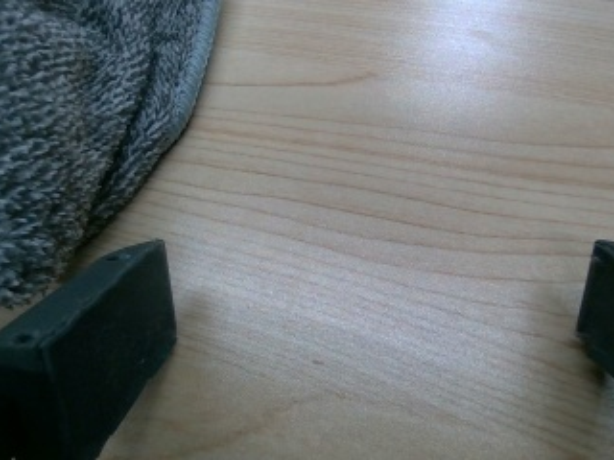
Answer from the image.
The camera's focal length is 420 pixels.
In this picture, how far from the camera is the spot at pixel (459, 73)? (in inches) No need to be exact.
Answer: 5in
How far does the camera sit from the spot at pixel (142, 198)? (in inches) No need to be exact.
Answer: 5in
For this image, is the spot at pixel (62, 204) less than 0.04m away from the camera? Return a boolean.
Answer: False
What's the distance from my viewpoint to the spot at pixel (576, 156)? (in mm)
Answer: 116mm
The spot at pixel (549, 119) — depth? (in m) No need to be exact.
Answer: 0.12m
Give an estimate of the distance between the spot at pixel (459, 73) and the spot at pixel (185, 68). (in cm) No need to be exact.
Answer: 9cm
